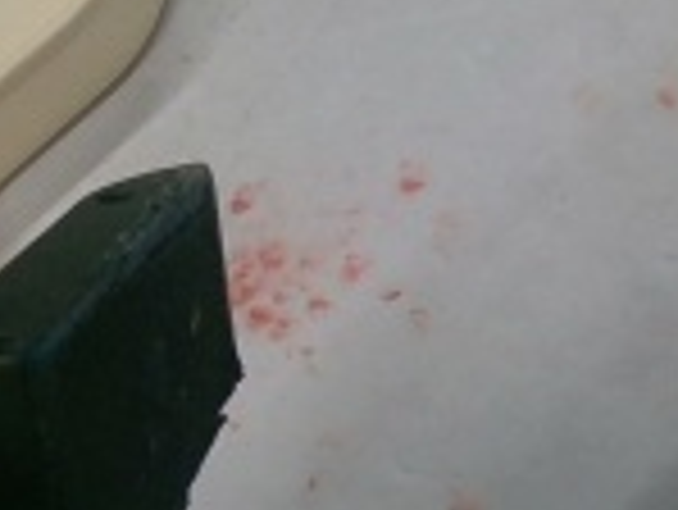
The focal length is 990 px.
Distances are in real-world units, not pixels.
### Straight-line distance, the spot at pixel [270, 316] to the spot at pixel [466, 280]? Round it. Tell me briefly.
Roughly 3 cm in a straight line.

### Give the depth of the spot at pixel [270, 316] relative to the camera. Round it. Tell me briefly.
Looks like 17 cm.

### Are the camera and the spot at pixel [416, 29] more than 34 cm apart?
nope

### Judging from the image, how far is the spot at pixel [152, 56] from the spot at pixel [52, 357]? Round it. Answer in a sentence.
The distance is about 15 cm.

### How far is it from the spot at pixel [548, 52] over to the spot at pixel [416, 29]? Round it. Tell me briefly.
Best guess: 3 cm.

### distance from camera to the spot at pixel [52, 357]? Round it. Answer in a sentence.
Its depth is about 8 cm.

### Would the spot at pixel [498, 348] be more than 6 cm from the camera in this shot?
yep

